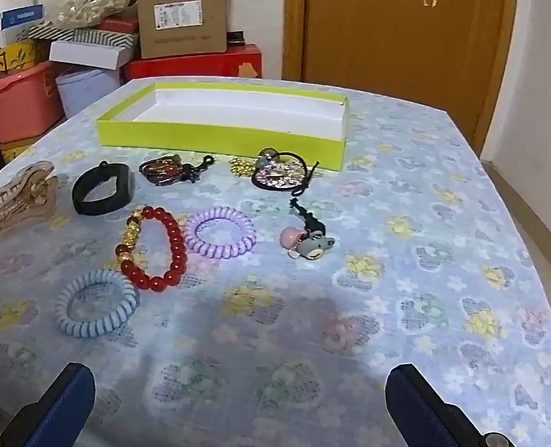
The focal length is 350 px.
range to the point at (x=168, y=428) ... 0.137m.
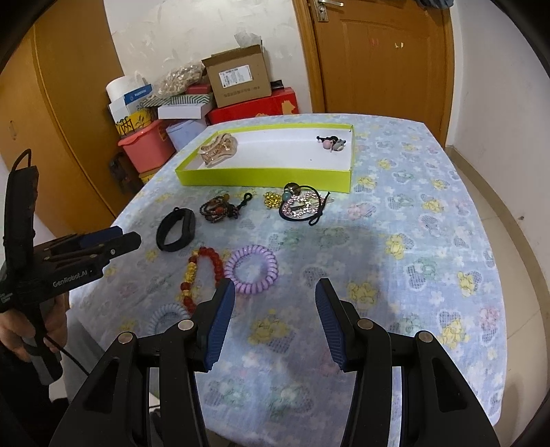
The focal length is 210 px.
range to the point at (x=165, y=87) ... 0.630m.
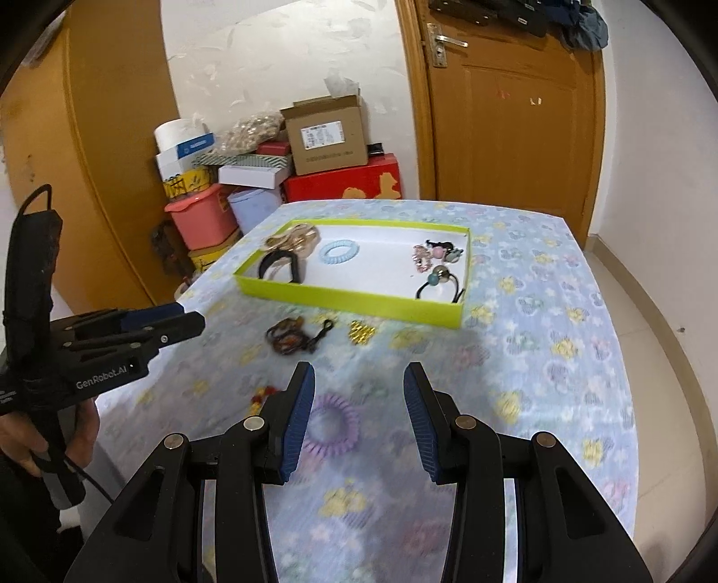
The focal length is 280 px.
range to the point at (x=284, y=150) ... 0.762m.
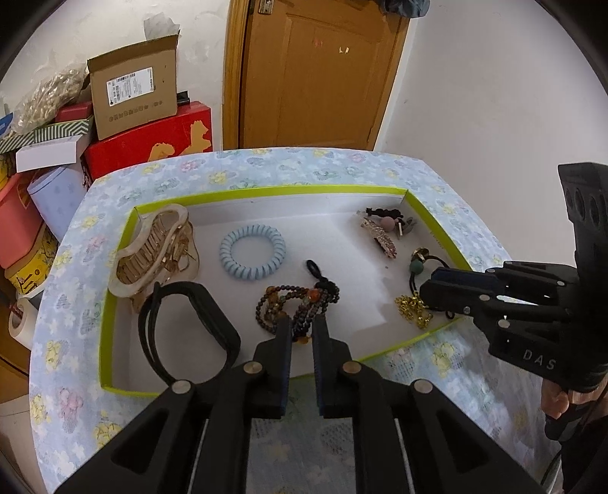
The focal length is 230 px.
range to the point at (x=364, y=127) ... 1.108m.
